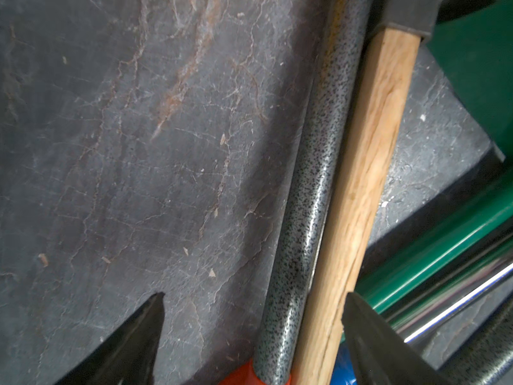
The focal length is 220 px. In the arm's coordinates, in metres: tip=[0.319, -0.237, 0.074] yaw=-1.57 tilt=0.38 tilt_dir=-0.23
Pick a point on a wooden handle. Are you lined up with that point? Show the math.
Wooden handle: at (394, 46)
Spot straight below the gripper: (244, 253)
Offset right in the image ≈ 0.083 m
Offset up in the image ≈ 0.121 m
Image right, in the arm's axes = (cos(yaw), sin(yaw)) = (cos(-1.57), sin(-1.57)) = (0.001, -1.000)
Image up, in the arm's axes = (-sin(yaw), cos(yaw)) = (1.000, 0.001)
Move = offset right · image right + offset up · image up = 0.083 · (0.001, -1.000) + 0.121 · (1.000, 0.001) = (0.121, -0.083) m
Goal = tip + move = (0.319, -0.237) + (0.121, -0.083) = (0.440, -0.320) m
Length of the move = √(0.121² + (-0.083)²) = 0.147 m
Lined up (within 0.02 m)? 0.147 ≥ 0.02, so no
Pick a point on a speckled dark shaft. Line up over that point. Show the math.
Speckled dark shaft: at (345, 31)
Spot straight below the gripper: (244, 253)
Offset right in the image ≈ 0.055 m
Offset up in the image ≈ 0.128 m
Image right, in the arm's axes = (cos(yaw), sin(yaw)) = (cos(-1.57), sin(-1.57)) = (0.001, -1.000)
Image up, in the arm's axes = (-sin(yaw), cos(yaw)) = (1.000, 0.001)
Move = offset right · image right + offset up · image up = 0.055 · (0.001, -1.000) + 0.128 · (1.000, 0.001) = (0.128, -0.055) m
Goal = tip + move = (0.319, -0.237) + (0.128, -0.055) = (0.447, -0.292) m
Length of the move = √(0.128² + (-0.055)²) = 0.139 m
Lined up before the move (within 0.02 m)? 0.139 ≥ 0.02, so no
